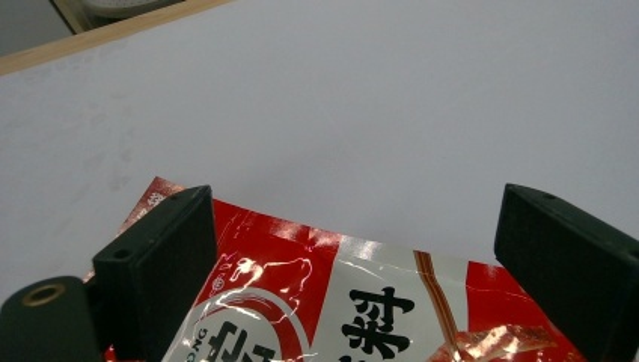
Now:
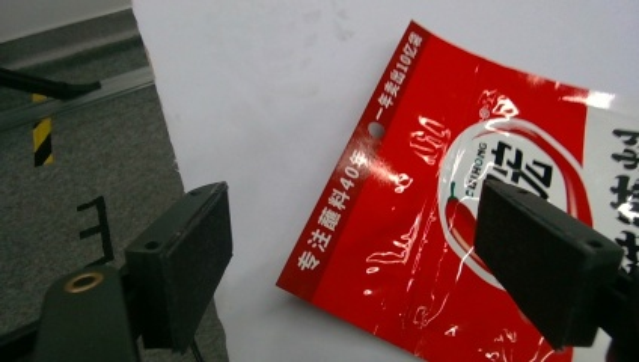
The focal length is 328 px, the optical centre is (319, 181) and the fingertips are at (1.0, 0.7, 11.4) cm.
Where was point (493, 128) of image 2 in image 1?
[224, 304]
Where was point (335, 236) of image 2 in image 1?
out of view
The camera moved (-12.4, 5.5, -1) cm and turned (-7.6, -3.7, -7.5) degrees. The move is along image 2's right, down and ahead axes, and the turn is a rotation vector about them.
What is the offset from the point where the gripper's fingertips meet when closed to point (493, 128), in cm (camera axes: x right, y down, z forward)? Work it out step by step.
Match in image 1: (224, 304)
Lens distortion: small
Without the rotation = (224, 304) rotated by (7.6, 3.7, 7.5) degrees = (238, 244)
Shift in x = 238 - 493 = -255 px
Pixels from centre = 238 - 319 = -81 px
Depth = (focal length * move right - pixels from centre * move ahead) / shift = (328 * (-12.4) - (-81) * (-1)) / (-255) = (-4067.2 - 81) / (-255) = -4148.2 / (-255) = 16.3 cm
Right of the camera = (x - centre x) * depth / focal length = (493 - 319) * 16.3 / 328 = 8.6 cm
Down from the camera = (y - centre y) * depth / focal length = (128 - 181) * 16.3 / 328 = -2.6 cm
Offset = (right, down, depth) - fingertips = (8.6, -2.6, 16.3) - (1.0, 0.7, 11.4) = (7.6, -3.3, 4.9) cm
If I closed now, would that point be between the fingertips? no
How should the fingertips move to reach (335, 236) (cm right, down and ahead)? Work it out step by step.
Match in image 1: out of view, so can't triangulate
Depth ~ 13.7 cm
Right of the camera = (x - centre x) * depth / focal length = (335 - 319) * 13.7 / 328 = 0.7 cm
Down from the camera = (y - centre y) * depth / focal length = (236 - 181) * 13.7 / 328 = 2.3 cm
Offset = (right, down, depth) - fingertips = (0.7, 2.3, 13.7) - (1.0, 0.7, 11.4) = (-0.3, 1.6, 2.3) cm
If I closed now, would that point be between the fingertips? no
